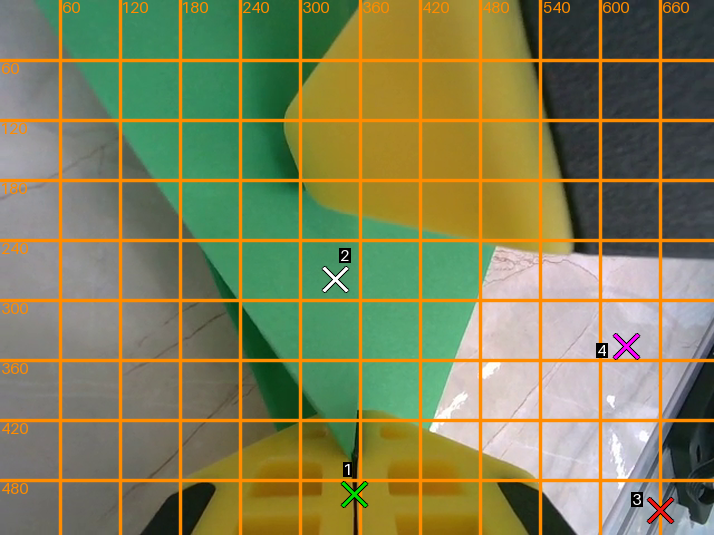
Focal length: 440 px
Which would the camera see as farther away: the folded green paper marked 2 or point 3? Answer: point 3
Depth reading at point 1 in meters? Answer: 0.060
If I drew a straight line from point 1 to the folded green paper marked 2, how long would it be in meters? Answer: 0.039
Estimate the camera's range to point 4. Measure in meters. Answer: 0.201
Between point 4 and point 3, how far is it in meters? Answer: 0.116
